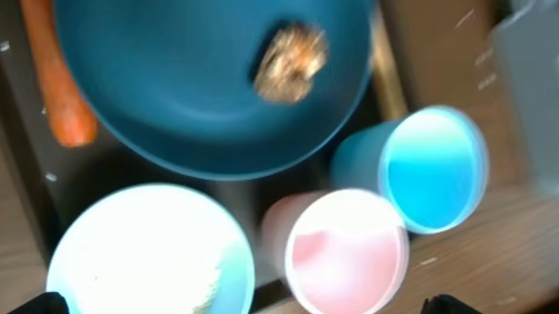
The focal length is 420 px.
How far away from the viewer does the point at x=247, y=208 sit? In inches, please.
Estimated at 12.2 in.

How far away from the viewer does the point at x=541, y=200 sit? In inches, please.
About 16.6 in from the camera.

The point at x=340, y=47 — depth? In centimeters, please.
I'd estimate 30.7 cm.

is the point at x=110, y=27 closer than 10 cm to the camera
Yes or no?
No.

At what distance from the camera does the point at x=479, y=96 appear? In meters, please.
The depth is 0.395 m.

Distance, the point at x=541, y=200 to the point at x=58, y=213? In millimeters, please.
My estimate is 429 mm.

